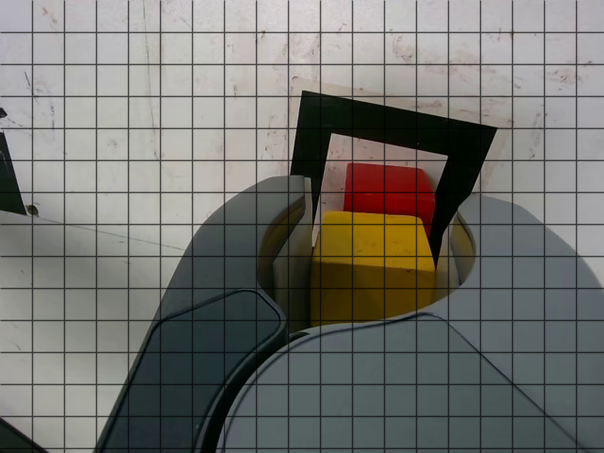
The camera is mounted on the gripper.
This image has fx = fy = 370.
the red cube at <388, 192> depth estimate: 0.17 meters
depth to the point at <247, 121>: 0.19 meters
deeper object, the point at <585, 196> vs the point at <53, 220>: The point at <53, 220>
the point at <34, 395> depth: 0.35 meters
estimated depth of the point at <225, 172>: 0.21 meters
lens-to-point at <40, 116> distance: 0.21 meters
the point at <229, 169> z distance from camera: 0.21 meters
